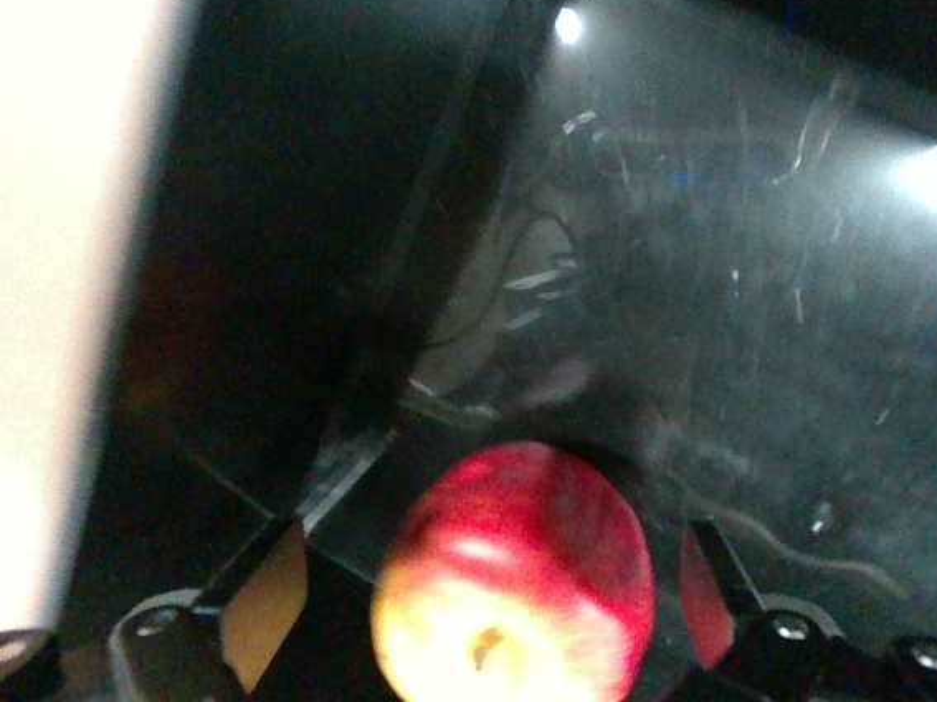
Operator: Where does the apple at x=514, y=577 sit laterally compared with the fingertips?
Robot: Right: 6 millimeters
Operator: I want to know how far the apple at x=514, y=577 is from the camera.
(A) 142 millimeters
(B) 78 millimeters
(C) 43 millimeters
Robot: (A)
